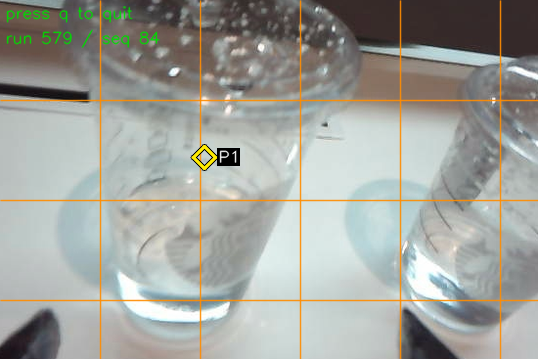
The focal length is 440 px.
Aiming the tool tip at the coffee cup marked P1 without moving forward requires 0.011 meters left and 0.012 meters up.
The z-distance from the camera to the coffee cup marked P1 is 0.134 meters.
